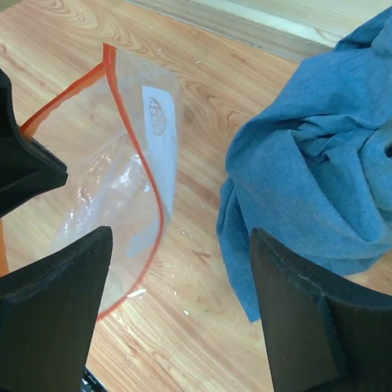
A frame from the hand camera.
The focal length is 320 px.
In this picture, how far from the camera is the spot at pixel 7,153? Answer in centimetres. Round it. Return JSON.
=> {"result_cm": 19}
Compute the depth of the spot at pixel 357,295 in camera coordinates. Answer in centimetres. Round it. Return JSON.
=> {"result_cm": 7}
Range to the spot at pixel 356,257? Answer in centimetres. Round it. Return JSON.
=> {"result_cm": 28}
